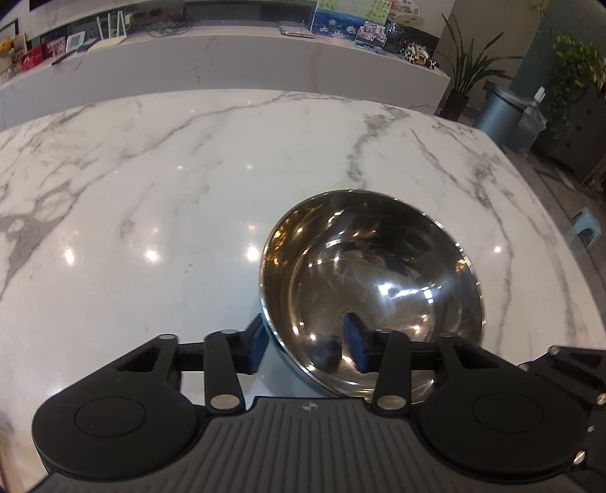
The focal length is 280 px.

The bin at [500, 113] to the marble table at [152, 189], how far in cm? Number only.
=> 181.2
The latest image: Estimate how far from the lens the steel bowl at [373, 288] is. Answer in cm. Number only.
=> 17.4
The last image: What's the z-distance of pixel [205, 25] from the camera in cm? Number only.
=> 101.4
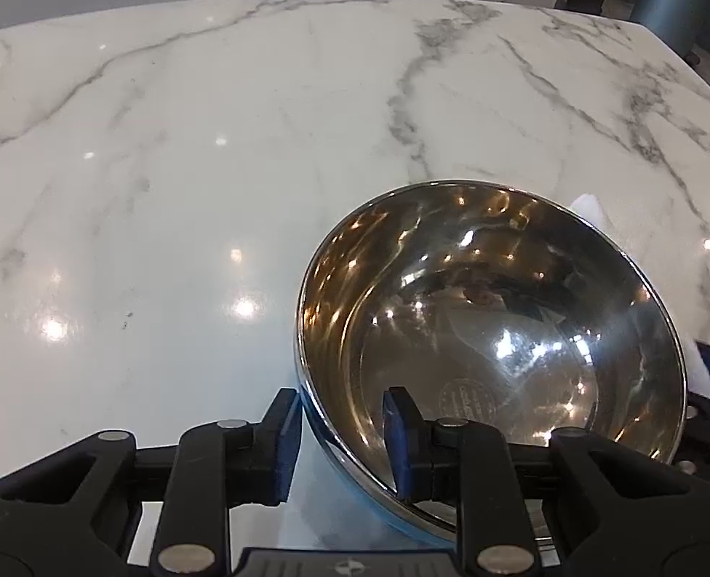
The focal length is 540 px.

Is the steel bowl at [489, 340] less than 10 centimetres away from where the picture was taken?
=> No
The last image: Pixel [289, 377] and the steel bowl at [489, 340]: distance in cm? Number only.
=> 8.3
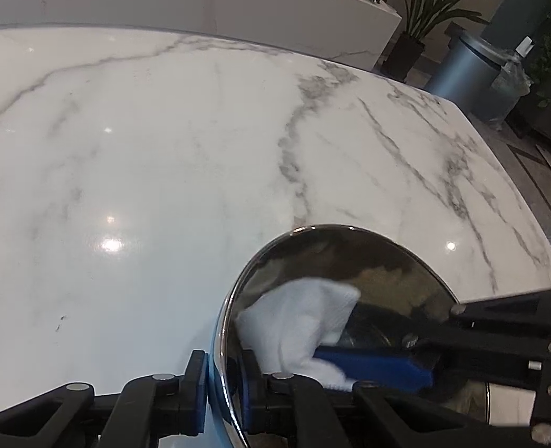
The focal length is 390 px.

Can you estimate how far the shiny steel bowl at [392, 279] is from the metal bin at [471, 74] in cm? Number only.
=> 171.7
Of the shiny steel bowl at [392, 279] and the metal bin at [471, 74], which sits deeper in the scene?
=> metal bin
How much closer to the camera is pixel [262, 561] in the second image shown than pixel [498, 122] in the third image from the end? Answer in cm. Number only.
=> 123.0
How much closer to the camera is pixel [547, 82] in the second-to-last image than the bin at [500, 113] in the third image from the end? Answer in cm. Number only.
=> 85.0
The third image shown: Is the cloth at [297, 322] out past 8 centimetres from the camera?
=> Yes
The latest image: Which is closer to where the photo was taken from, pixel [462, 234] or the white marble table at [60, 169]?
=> white marble table at [60, 169]
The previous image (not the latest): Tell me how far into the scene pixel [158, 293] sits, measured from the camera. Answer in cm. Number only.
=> 23.1
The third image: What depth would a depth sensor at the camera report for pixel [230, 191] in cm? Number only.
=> 26.3
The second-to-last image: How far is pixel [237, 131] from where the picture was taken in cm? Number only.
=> 30.4
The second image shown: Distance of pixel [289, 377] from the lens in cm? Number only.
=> 21.7
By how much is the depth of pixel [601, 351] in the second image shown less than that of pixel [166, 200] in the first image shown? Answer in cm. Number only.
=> 5.2
